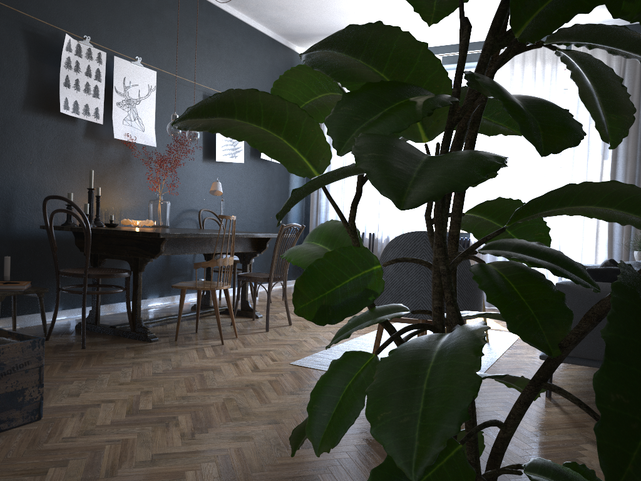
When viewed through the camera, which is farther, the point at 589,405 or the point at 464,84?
the point at 464,84

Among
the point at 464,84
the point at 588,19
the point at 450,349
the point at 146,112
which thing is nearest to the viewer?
the point at 450,349

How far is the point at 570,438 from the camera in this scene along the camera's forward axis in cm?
225

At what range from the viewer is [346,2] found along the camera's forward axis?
5451 mm

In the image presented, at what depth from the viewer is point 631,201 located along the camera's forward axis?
0.64 metres

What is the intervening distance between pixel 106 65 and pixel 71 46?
16.1 inches

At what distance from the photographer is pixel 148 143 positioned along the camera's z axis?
4.71 m

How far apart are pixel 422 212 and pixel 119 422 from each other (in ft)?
15.6

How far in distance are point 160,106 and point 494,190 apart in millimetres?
3505

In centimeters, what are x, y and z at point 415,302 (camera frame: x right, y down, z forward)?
(49, 28, 286)

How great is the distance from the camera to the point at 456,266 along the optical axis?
67cm

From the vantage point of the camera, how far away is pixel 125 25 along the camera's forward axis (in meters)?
4.57

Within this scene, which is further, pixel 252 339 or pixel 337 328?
pixel 337 328

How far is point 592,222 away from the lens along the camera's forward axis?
5554 mm

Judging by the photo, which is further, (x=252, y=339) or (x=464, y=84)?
(x=464, y=84)

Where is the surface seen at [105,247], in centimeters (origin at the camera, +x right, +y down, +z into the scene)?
(-147, -2, 381)

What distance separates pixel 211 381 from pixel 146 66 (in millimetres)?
3143

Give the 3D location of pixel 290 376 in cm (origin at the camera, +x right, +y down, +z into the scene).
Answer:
(-16, 68, 298)

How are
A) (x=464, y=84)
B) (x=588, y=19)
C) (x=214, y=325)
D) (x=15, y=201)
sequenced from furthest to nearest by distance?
(x=464, y=84), (x=588, y=19), (x=214, y=325), (x=15, y=201)

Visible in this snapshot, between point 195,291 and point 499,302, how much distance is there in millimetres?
5141

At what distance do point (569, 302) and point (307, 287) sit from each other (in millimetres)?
2290

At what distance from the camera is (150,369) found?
298cm

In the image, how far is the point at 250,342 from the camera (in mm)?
3740
